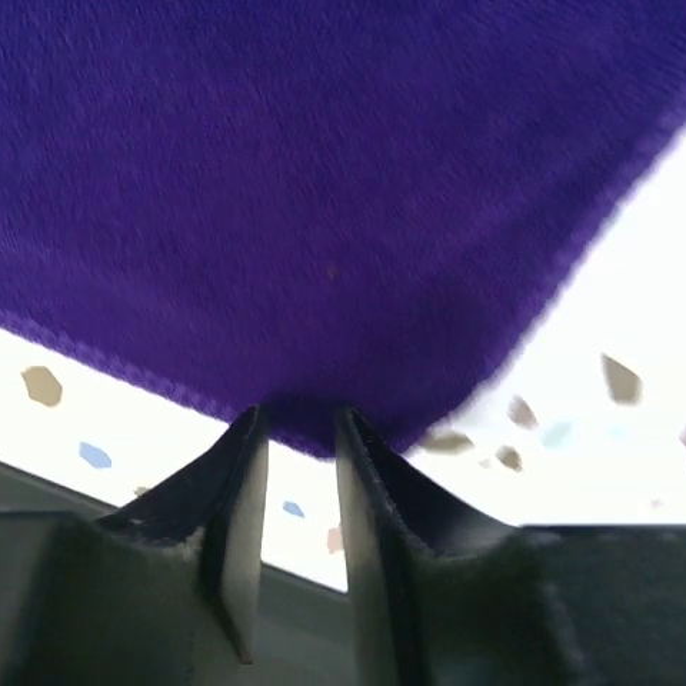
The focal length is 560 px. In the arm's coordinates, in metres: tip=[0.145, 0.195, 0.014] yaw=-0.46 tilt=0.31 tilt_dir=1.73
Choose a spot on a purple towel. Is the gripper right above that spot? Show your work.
Purple towel: at (299, 206)
Going straight down, the gripper lands at: (305, 401)
Gap right in the picture ≈ -0.001 m
Gap up in the picture ≈ 0.056 m
Picture right, in the arm's axes = (cos(yaw), sin(yaw)) = (cos(-0.46), sin(-0.46)) = (0.896, -0.444)
Picture up, in the arm's axes = (-sin(yaw), cos(yaw)) = (0.444, 0.896)
Move = gap right × picture right + gap up × picture up = -0.001 × (0.896, -0.444) + 0.056 × (0.444, 0.896) = (0.024, 0.051) m
Goal = tip + move = (0.145, 0.195) + (0.024, 0.051) = (0.169, 0.246) m
Length of the move = √(0.024² + 0.051²) = 0.056 m
Lined up (within 0.02 m)? 0.056 ≥ 0.02, so no
